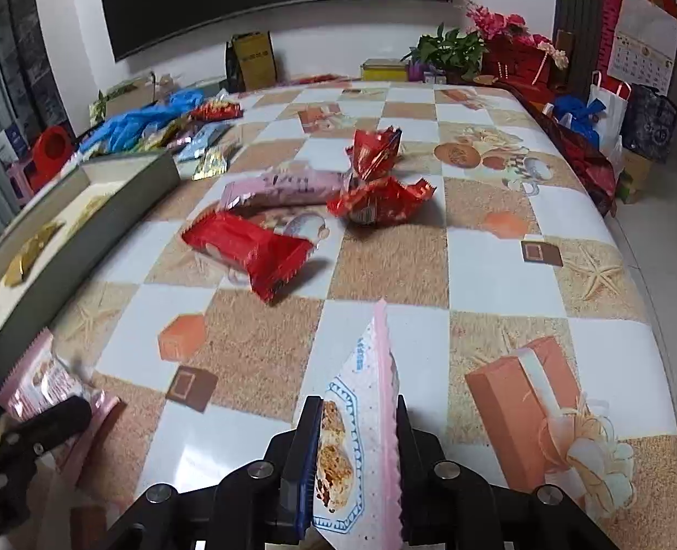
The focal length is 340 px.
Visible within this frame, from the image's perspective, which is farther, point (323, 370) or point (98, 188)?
point (98, 188)

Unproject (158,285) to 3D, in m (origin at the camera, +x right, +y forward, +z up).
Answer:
(-0.112, 0.190, -0.004)

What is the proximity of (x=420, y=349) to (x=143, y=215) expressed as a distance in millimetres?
247

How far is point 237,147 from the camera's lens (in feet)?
1.054

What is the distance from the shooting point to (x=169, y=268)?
20.0 cm

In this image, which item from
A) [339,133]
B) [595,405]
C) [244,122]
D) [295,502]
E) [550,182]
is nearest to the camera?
[295,502]

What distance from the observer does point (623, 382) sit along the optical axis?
111 mm

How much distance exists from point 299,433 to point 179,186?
26.8 cm

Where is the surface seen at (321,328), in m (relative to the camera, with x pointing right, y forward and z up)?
(-0.008, 0.155, -0.025)

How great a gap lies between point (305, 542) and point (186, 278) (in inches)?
6.25

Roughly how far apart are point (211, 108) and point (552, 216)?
40.5 centimetres

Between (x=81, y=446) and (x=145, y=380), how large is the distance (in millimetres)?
53

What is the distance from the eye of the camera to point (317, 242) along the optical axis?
0.198 meters

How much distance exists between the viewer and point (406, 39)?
1.208 meters

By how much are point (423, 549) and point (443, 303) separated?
0.111 meters

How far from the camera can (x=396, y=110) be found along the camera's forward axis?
355 millimetres

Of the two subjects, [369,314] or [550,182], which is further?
[550,182]

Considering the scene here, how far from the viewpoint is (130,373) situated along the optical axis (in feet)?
0.482

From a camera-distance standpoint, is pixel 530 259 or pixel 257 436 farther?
pixel 530 259

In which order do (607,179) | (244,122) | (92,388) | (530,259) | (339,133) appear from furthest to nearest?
(607,179), (244,122), (339,133), (530,259), (92,388)

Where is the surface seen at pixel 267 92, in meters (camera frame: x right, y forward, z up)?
(-0.113, 0.472, 0.291)

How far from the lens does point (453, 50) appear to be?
3.252 ft

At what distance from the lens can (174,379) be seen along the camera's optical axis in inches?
5.63
